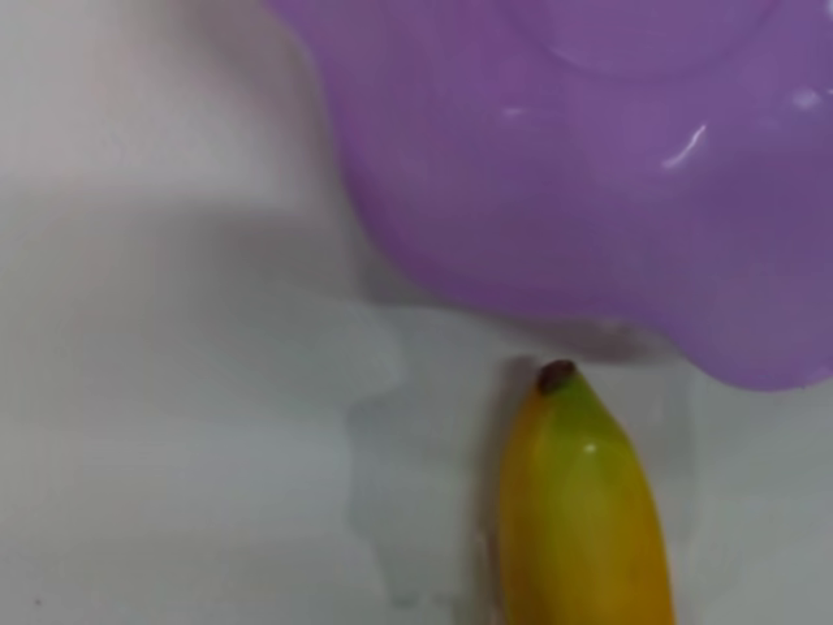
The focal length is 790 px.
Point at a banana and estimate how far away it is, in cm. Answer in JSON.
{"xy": [579, 533], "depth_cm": 17.6}
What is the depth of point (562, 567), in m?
0.177
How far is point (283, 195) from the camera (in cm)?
19.2
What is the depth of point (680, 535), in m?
0.224
